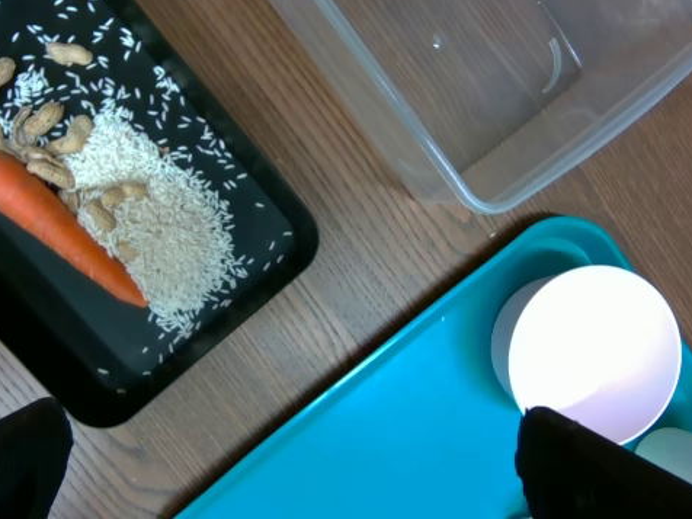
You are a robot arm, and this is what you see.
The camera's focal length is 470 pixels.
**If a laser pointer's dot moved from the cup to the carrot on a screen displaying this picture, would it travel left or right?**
left

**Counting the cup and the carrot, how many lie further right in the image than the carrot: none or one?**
one

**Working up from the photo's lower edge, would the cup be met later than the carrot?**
no

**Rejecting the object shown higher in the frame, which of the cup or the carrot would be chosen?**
the cup

